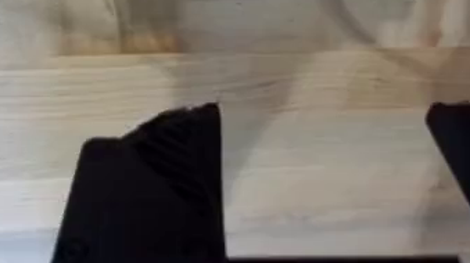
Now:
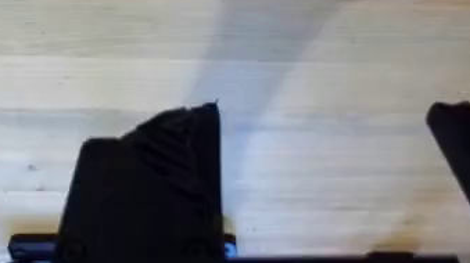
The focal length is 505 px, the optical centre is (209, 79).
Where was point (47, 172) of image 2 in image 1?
out of view
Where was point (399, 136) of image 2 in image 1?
[344, 233]
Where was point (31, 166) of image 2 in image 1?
out of view
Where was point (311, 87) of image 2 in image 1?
[258, 191]
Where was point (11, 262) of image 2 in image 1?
out of view
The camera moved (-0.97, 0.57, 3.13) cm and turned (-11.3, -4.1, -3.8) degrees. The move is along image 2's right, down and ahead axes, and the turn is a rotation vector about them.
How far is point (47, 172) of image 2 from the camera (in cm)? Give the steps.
Same point in image 1: out of view, so can't triangulate
Estimated depth ≈ 39.2 cm
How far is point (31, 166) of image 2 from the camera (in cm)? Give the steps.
Same point in image 1: out of view, so can't triangulate
Estimated depth ≈ 38.8 cm
